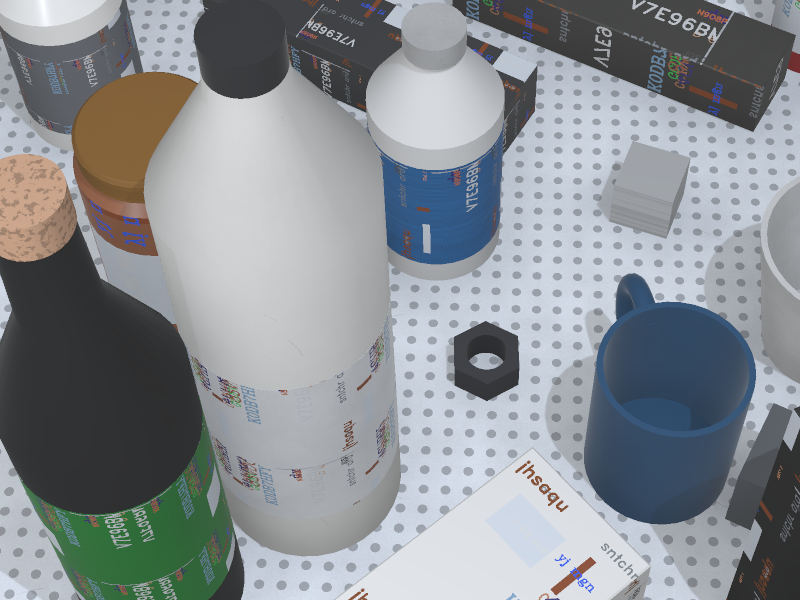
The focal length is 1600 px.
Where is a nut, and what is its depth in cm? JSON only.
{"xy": [486, 343], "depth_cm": 81.0}
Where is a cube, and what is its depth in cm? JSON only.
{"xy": [649, 189], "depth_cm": 83.2}
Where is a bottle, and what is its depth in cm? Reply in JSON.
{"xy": [104, 413], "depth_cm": 56.6}
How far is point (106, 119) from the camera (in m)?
0.715
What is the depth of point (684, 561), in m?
0.751
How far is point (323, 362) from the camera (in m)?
0.619
